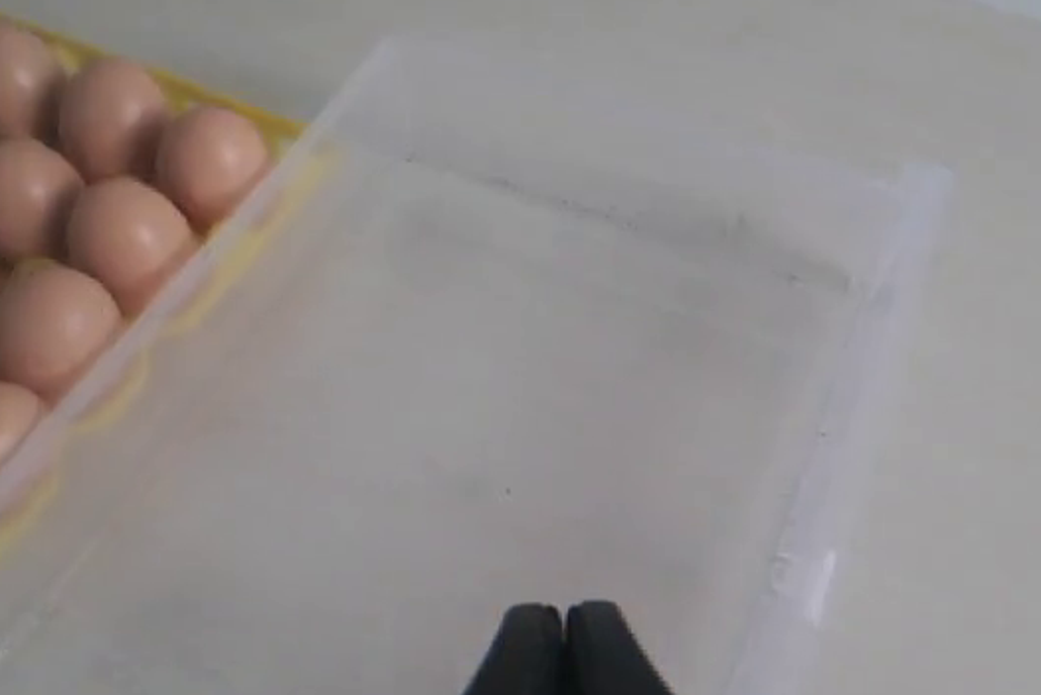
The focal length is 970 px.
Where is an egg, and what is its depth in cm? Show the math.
Position in the image: (119, 236)
Opposite edges: (80, 195), (167, 276)
Apparent size = sqrt((167 - 80)^2 + (276 - 195)^2) = 119 px
True size: about 3.9 cm
Distance = focal length * true size / apparent size = 970 * 3.9 / 119 = 31.8 cm
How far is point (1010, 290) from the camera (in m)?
0.46
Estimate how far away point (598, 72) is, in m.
0.52
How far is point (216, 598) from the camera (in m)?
0.34
